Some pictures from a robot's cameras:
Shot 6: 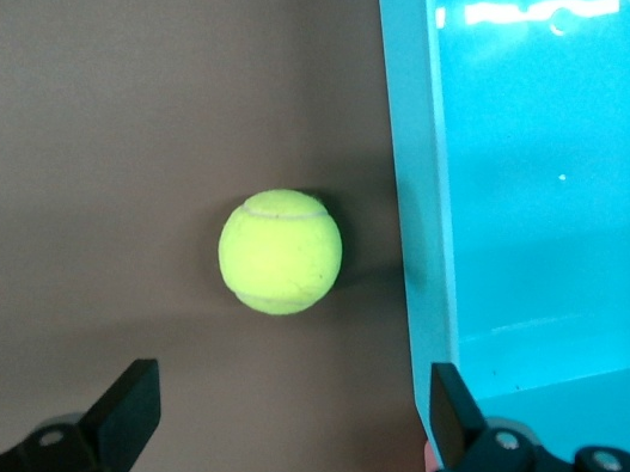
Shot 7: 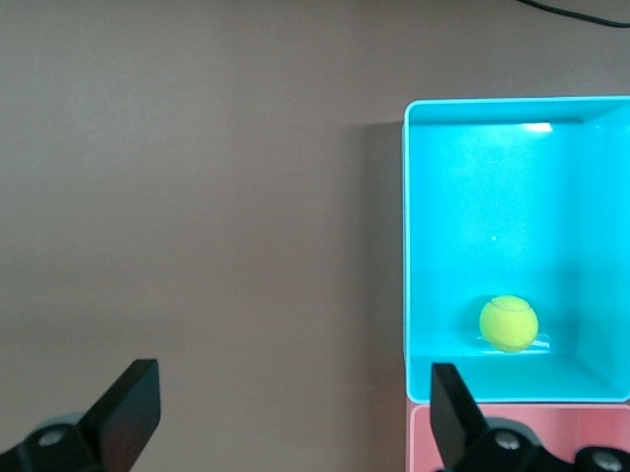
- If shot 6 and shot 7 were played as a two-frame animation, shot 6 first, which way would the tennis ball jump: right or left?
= right
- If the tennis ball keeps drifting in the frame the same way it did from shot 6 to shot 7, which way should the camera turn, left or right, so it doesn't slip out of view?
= right
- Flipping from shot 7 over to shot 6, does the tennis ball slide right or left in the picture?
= left
